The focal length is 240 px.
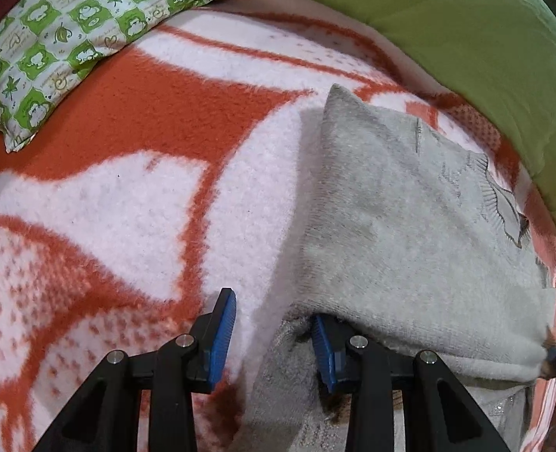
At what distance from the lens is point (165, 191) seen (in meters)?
0.11

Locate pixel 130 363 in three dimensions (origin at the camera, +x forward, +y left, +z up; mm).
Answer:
(63, 52, -48)

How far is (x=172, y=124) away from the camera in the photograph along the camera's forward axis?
12.7 centimetres

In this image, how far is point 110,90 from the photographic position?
0.13m

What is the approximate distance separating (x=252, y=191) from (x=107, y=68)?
0.18 m

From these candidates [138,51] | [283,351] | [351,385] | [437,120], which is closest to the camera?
[351,385]

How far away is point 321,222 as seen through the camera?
114mm

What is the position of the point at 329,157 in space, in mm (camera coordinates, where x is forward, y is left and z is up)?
(129, -29, 38)

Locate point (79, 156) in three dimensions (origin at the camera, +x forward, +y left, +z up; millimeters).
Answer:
(107, 122, 45)

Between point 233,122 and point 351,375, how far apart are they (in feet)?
0.47

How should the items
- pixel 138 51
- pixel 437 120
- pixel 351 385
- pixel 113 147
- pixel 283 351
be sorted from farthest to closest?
pixel 437 120 > pixel 138 51 > pixel 113 147 > pixel 283 351 > pixel 351 385

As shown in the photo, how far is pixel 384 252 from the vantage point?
0.11 m

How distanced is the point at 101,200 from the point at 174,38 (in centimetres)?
16.4

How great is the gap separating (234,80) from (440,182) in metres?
0.17

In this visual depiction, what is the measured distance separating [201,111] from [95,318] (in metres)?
0.13

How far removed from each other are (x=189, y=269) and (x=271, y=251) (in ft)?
0.13

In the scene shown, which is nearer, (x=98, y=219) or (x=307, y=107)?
(x=98, y=219)

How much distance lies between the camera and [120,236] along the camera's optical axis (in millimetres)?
99

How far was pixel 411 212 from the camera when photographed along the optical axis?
0.413ft

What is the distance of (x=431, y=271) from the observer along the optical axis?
0.11 meters

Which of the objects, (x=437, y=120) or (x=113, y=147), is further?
(x=437, y=120)

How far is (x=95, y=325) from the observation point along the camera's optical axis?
0.08 m

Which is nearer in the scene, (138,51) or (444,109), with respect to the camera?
(138,51)
